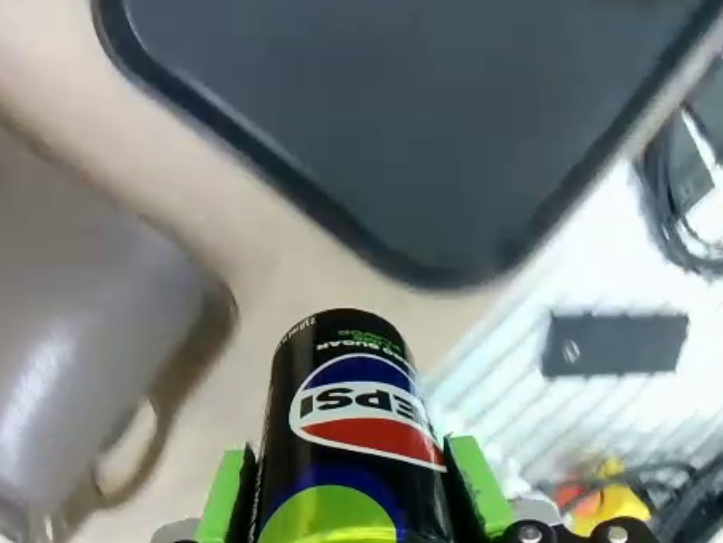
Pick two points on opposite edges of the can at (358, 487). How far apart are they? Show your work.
Actual size ≈ 4.3 cm
Opposite edges: (256, 487), (444, 487)
Size in the image = 444 - 256 = 188 px
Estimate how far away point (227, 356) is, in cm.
32.9
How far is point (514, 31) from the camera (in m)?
0.26
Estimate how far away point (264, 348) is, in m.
0.33
